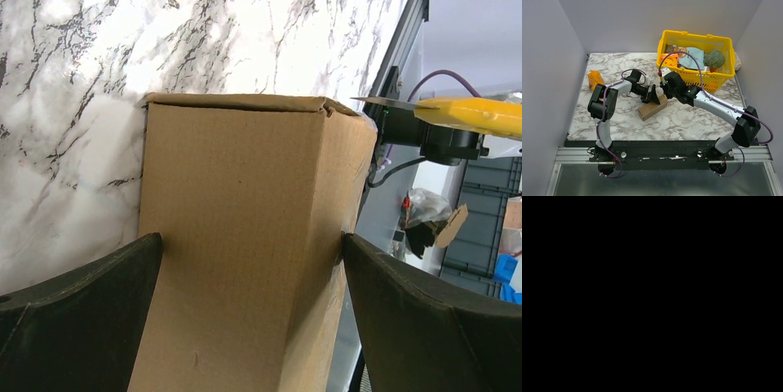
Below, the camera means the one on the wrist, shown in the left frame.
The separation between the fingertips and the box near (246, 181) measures 37 mm.
